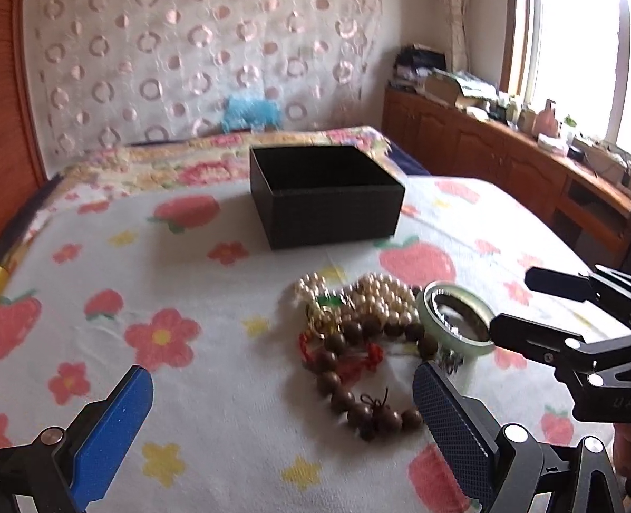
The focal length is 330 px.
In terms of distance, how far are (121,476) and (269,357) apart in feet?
0.385

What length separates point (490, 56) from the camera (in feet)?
5.182

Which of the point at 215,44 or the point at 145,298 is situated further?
the point at 215,44

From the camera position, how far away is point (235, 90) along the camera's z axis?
1855 mm

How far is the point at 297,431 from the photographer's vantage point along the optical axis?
0.158 metres

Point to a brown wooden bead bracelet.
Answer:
(343, 401)

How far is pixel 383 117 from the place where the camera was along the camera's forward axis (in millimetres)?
2240

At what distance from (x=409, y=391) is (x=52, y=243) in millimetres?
372

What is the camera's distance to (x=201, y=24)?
150.6 centimetres

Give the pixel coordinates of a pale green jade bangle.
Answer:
[434, 319]

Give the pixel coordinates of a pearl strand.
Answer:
(377, 293)

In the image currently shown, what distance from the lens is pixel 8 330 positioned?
172mm

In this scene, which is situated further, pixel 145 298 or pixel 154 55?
pixel 154 55

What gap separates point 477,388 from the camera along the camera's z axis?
18.6 cm

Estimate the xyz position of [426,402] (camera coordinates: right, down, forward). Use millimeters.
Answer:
(39, 48, 98)

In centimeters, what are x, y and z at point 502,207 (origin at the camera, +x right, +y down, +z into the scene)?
(28.0, -7.5, 42.4)

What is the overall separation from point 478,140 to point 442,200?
1343 mm

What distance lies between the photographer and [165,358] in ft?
0.605

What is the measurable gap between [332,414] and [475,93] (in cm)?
187.8

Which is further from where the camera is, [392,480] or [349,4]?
[349,4]
